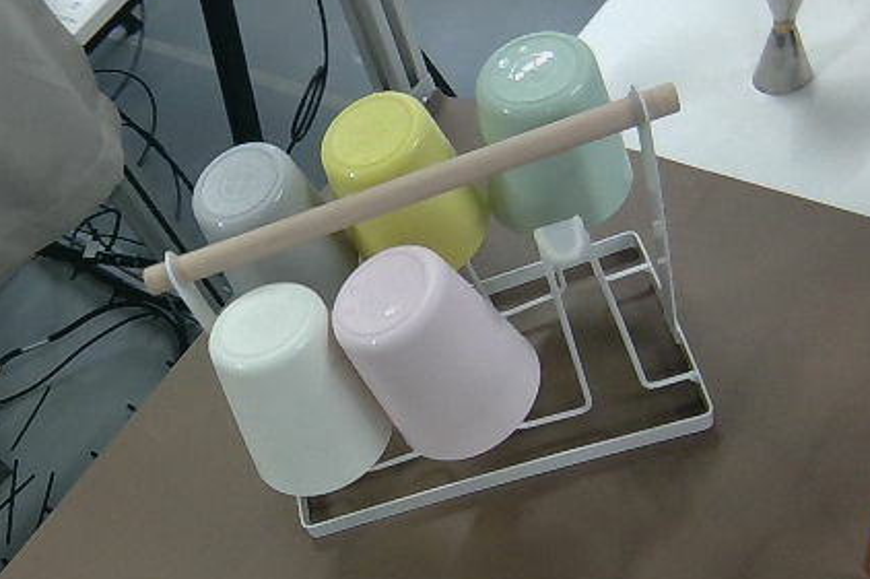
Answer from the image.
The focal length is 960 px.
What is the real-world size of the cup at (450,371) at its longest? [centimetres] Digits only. 10.2
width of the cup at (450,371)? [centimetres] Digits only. 6.4
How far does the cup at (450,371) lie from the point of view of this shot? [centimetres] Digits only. 41.4
